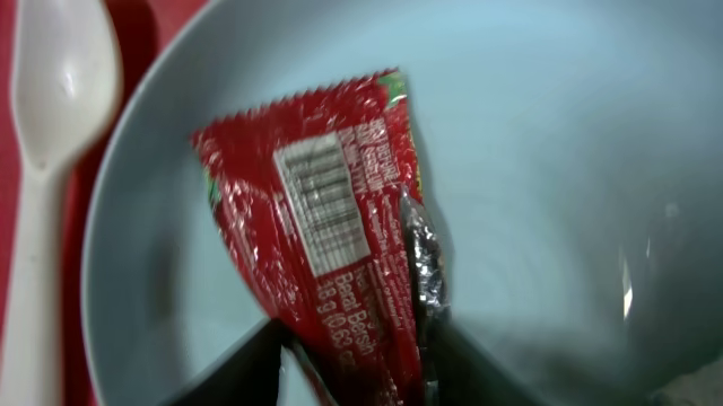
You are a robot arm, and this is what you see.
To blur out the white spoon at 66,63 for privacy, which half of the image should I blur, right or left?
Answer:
Left
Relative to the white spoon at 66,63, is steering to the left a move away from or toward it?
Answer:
Toward
